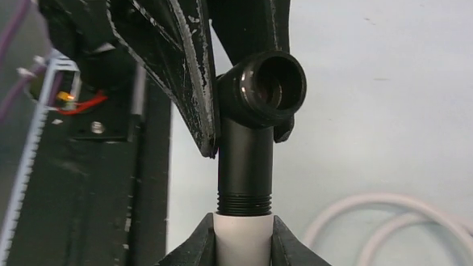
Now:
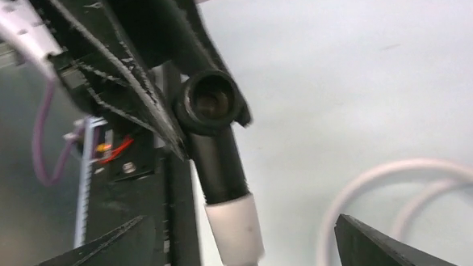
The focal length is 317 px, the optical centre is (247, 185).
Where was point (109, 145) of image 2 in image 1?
[74, 96]
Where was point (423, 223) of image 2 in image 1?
[389, 250]
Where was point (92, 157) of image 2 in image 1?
[49, 104]
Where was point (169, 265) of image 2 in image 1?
[127, 246]
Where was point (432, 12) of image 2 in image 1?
[422, 59]
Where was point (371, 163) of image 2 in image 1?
[352, 184]
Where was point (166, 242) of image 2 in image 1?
[128, 220]
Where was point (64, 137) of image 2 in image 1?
[19, 71]
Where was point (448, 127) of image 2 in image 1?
[422, 166]
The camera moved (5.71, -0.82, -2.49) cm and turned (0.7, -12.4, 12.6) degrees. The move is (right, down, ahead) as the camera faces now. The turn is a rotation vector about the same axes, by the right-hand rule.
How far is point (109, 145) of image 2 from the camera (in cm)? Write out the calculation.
In image 1: (74, 96)
Lens distortion: small
With the camera's turn undone = (74, 96) rotated by (-0.7, 12.4, -12.6) degrees = (142, 137)
Shift in x = 142 − 109 = 33 px
Pixels from centre = 142 − 247 = -105 px
Depth = (focal length × move right − pixels from centre × move ahead) / shift = (317 × 5.71 − (-105) × (-2.49)) / 33 = (1810.07 − 261.45) / 33 = 1548.62 / 33 = 46.9 cm
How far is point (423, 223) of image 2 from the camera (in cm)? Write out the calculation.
In image 1: (389, 250)
Lens distortion: small
With the camera's turn undone = (389, 250) rotated by (-0.7, 12.4, -12.6) degrees = (495, 218)
Shift in x = 495 − 423 = 72 px
Pixels from centre = 495 − 247 = 248 px
Depth = (focal length × move right − pixels from centre × move ahead) / shift = (317 × 5.71 − 248 × (-2.49)) / 72 = (1810.07 − (-617.52)) / 72 = 2427.59 / 72 = 33.7 cm
